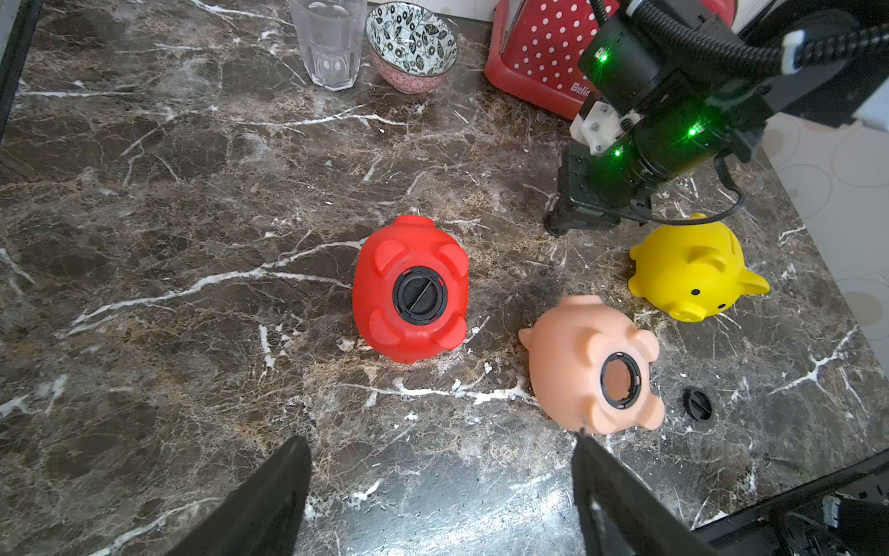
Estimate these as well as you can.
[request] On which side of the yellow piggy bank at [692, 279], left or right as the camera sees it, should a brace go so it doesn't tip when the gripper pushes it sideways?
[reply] right
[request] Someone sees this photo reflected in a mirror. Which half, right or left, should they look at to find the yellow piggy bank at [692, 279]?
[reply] left
